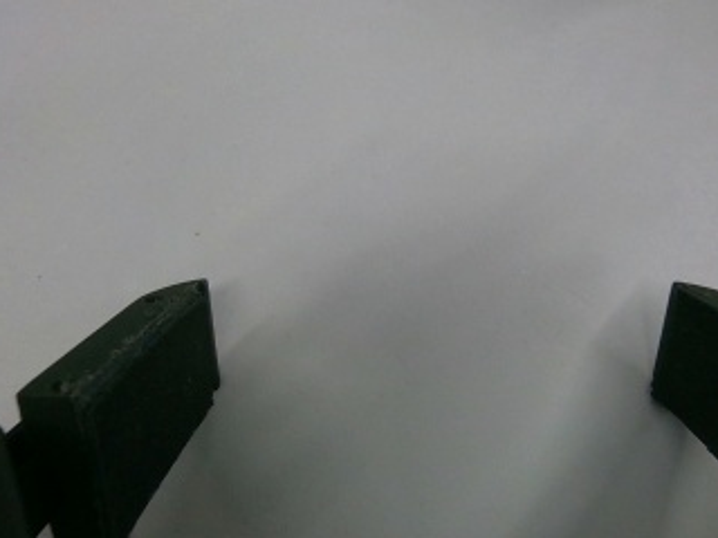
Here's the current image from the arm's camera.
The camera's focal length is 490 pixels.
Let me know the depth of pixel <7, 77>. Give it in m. Roughly 0.150 m.
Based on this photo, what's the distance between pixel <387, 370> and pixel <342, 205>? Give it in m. About 0.043 m, straight-line.
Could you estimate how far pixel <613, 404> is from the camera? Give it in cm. About 9.8 cm.
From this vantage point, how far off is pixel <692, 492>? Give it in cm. Roughly 9.0 cm from the viewpoint.
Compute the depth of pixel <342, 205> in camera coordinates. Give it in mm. 123 mm.
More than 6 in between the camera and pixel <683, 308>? no
